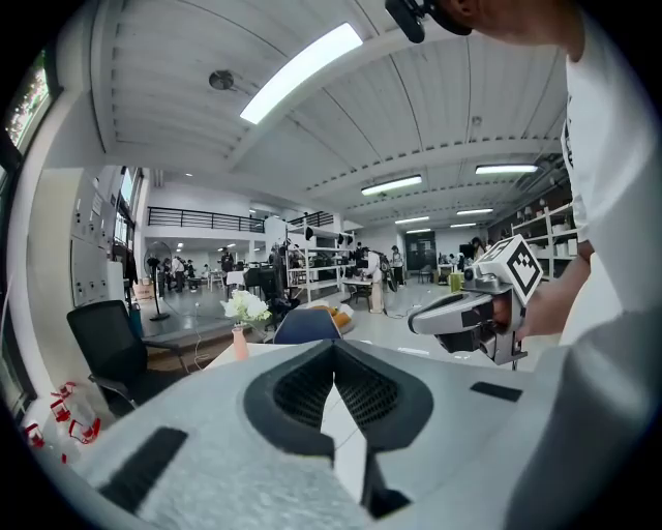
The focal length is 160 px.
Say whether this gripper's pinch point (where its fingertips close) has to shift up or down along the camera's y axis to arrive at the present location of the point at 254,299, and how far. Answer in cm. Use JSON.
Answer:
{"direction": "down", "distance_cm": 8.9}

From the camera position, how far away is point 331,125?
1.634 metres

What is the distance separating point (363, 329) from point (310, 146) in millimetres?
3039

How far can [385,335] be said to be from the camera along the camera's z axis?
2.183 m

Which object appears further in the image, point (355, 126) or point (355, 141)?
point (355, 141)

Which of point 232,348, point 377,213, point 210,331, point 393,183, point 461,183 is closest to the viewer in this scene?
point 232,348

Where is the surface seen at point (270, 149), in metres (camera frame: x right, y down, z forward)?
(-0.911, -1.734, 1.993)

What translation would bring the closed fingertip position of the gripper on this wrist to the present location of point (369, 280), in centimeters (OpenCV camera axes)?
(87.9, 32.9, 332.1)

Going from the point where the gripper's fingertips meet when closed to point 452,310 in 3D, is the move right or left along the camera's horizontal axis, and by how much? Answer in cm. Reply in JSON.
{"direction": "right", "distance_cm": 14.3}

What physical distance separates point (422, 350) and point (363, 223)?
4.155m

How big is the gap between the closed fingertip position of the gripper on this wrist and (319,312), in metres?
1.000

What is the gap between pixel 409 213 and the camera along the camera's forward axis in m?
4.797

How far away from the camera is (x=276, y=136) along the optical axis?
172.5cm

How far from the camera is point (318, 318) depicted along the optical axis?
1.031 metres

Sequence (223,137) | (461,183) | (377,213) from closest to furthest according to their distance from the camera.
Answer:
(223,137)
(461,183)
(377,213)

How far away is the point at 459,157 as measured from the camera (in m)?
1.815

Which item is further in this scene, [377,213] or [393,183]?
[377,213]

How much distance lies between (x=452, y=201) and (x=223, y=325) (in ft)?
22.005

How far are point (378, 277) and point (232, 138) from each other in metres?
3.482

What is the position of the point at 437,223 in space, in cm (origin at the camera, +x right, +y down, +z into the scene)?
(374.0, -140.1, 476.9)

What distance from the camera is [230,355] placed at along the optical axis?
22.61 inches

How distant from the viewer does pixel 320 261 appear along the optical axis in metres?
3.422

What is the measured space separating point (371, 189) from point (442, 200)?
290.3 centimetres

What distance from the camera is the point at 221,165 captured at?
196.1 centimetres

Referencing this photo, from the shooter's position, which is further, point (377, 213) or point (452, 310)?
point (377, 213)

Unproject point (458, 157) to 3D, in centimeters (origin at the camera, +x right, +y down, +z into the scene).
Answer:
(209.7, -171.9, 182.5)

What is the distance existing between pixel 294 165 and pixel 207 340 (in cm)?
310.8
